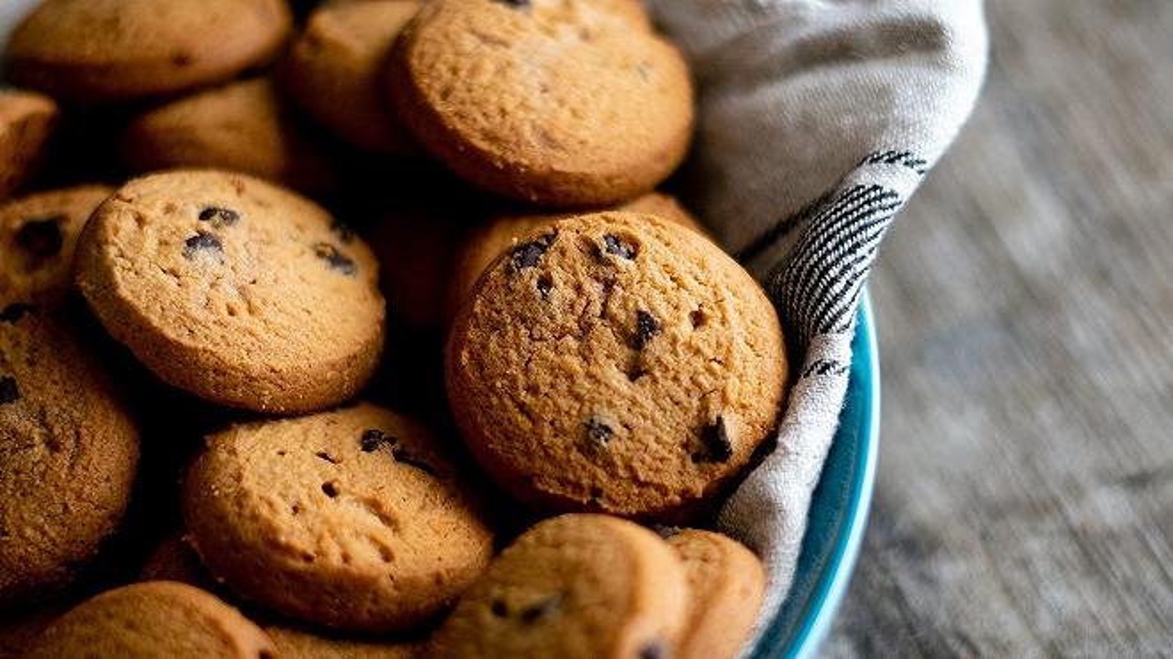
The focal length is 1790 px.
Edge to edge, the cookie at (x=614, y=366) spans 0.057 meters.
